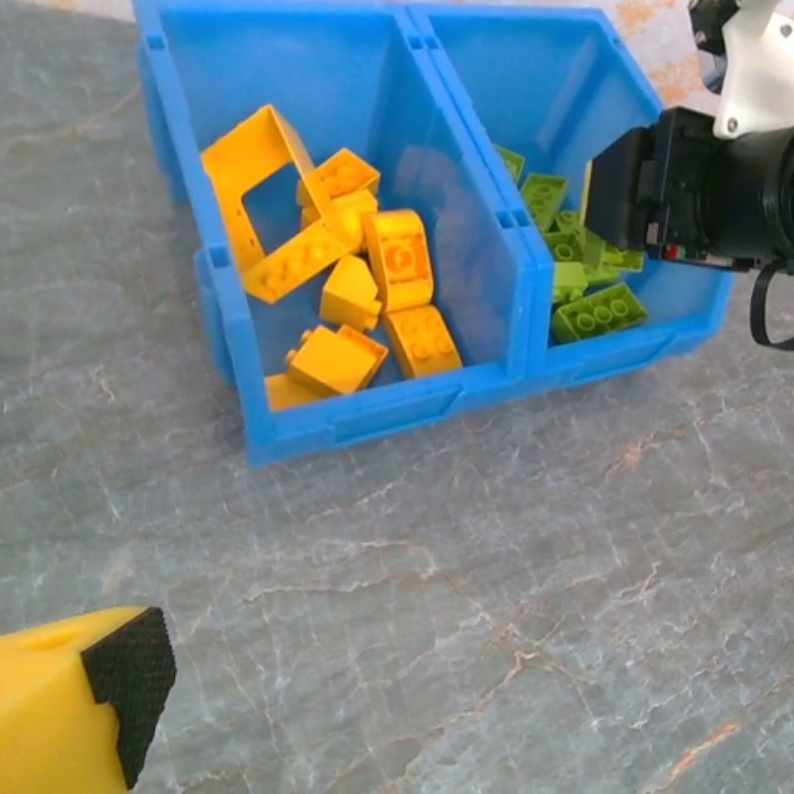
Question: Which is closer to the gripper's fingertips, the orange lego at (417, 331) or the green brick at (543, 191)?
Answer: The orange lego

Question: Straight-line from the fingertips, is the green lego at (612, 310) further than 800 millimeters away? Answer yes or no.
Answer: No

